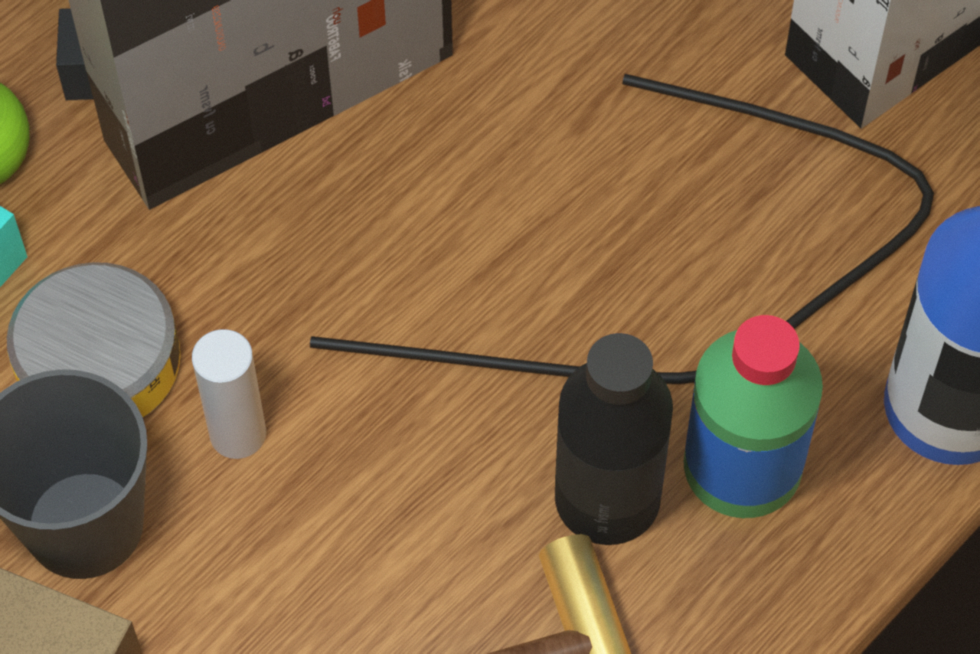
Along the viewing direction, how far away is the cylinder at (230,393) (m)? Answer in a sentence. -> The camera sees the cylinder at (230,393) at a depth of 1.20 metres.
What's the distance from my viewpoint to the bottle at (752,419) (m)? Answer in a sentence. -> The camera's distance to the bottle at (752,419) comes out to 1.16 metres.
From this vantage point, how far off is the surface at (593,427) (m)? Answer in a sentence. -> The range from the camera to the surface at (593,427) is 1.14 metres.
